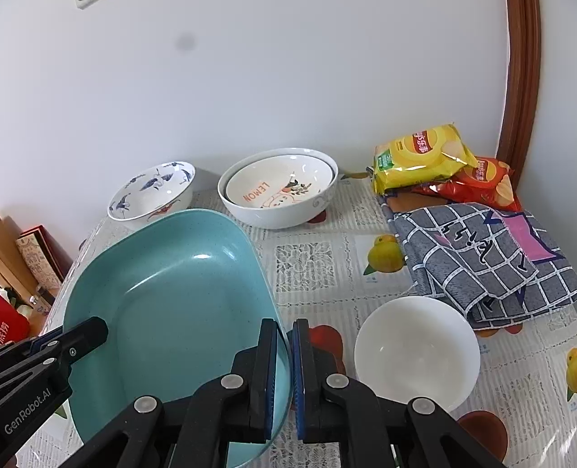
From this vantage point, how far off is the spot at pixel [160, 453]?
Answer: 5.0 cm
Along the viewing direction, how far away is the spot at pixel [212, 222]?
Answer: 15.3 cm
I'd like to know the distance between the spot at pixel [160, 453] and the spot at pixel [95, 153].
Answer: 65.2 cm
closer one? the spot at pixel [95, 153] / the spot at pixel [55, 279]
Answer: The spot at pixel [95, 153]
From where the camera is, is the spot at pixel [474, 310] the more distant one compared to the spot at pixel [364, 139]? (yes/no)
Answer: No
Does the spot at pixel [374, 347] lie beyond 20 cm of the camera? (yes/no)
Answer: Yes
